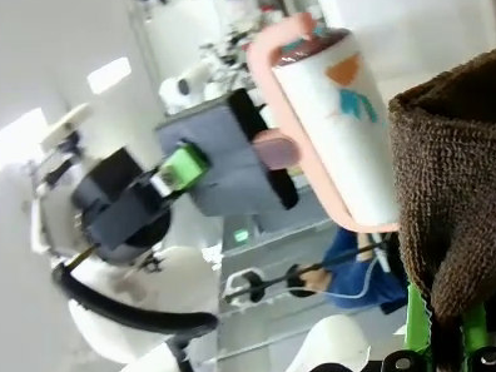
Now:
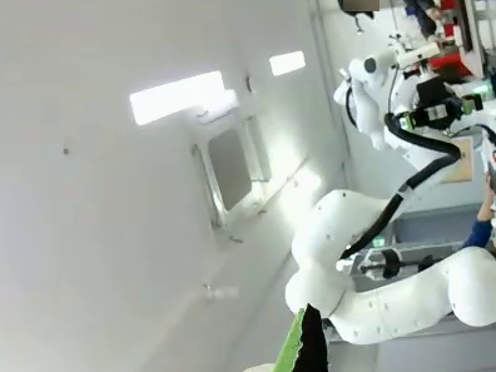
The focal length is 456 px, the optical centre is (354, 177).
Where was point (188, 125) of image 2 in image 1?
[14, 180]
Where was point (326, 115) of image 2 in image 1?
[161, 121]
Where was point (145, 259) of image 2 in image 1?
[6, 346]
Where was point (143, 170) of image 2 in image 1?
out of view
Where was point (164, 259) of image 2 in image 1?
[25, 339]
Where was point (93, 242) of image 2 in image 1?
out of view
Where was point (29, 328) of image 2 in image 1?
out of view
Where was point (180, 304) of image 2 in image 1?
out of view
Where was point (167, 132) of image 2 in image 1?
out of view
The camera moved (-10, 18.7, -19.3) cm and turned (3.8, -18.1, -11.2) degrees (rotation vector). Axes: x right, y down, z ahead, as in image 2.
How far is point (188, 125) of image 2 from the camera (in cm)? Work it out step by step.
Same point in image 1: (14, 180)
Lens distortion: too large to triangulate
Depth ≈ 258.4 cm
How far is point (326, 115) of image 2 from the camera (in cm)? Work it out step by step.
Same point in image 1: (161, 121)
Lens distortion: too large to triangulate
Depth ≈ 534.6 cm
